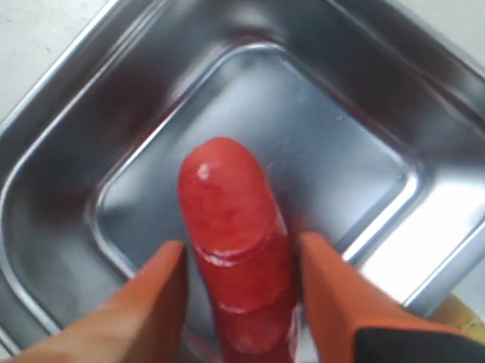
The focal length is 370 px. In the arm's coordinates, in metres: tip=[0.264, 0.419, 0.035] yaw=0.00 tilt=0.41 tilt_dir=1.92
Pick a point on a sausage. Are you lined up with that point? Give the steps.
Sausage: at (231, 220)
Spot straight below the gripper: (246, 270)
Gap right in the image ≈ -0.002 m
Gap up in the image ≈ 0.019 m
Image right, in the arm's axes = (cos(yaw), sin(yaw)) = (cos(0.00), sin(0.00)) = (1.000, 0.000)
Image up, in the arm's axes = (-sin(yaw), cos(yaw)) = (0.000, 1.000)
Move = gap right × image right + gap up × image up = -0.002 × (1.000, 0.000) + 0.019 × (0.000, 1.000) = (-0.002, 0.019) m
Target = tip + move = (0.264, 0.419) + (-0.002, 0.019) = (0.262, 0.438) m
Distance to move = √((-0.002)² + 0.019²) = 0.019 m
Lined up (within 0.02 m)? 0.019 < 0.02, so yes
